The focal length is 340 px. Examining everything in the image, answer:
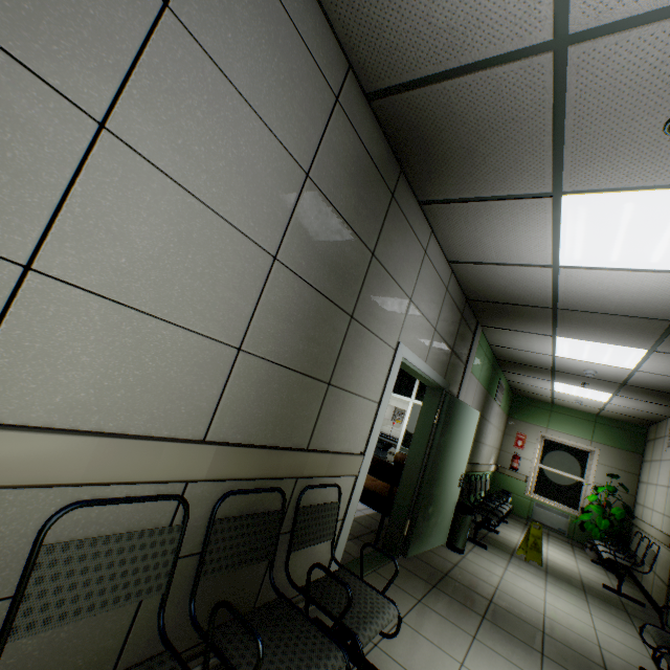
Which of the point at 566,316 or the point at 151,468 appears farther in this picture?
the point at 566,316

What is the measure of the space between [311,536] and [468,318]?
141 inches

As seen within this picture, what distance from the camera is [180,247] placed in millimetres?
1292

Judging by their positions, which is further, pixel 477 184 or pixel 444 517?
pixel 444 517

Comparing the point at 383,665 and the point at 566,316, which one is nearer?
the point at 383,665

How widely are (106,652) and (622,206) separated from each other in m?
3.56

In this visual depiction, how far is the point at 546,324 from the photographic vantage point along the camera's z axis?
14.1 ft

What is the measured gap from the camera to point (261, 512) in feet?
5.97

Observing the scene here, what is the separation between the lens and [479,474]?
7395mm

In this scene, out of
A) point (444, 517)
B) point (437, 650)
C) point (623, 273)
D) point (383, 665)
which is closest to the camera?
point (383, 665)

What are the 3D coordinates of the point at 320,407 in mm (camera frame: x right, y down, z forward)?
(-94, 482, 2219)

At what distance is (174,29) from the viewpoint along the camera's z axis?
1146 mm

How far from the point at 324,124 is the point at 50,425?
1.80 metres

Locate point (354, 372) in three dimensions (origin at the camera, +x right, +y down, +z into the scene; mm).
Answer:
(144, 276, 2484)

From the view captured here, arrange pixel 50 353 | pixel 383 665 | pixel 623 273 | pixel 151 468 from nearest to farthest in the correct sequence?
pixel 50 353 → pixel 151 468 → pixel 383 665 → pixel 623 273

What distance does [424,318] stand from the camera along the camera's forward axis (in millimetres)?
3404

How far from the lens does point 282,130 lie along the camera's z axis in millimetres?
1581

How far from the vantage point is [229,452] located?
1.60m

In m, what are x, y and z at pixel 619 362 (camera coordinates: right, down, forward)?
(4.05, 0.39, 4.77)

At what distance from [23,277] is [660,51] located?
245cm

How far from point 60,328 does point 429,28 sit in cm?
197

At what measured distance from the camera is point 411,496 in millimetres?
4074

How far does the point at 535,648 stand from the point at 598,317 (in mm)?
3293
